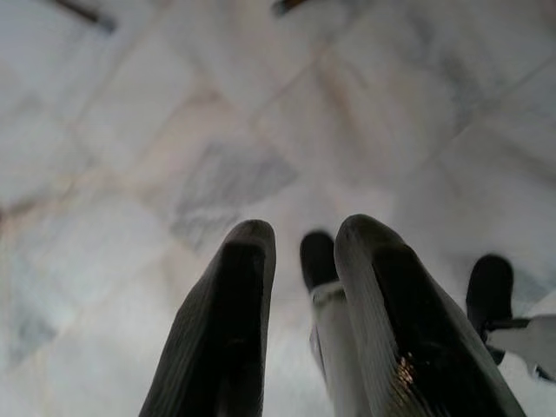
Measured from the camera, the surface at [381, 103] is sixty-seven centimetres away.
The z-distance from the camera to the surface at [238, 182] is sixty-eight centimetres.
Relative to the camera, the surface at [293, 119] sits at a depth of sixty-seven centimetres.
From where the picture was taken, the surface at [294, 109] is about sixty-seven centimetres away.
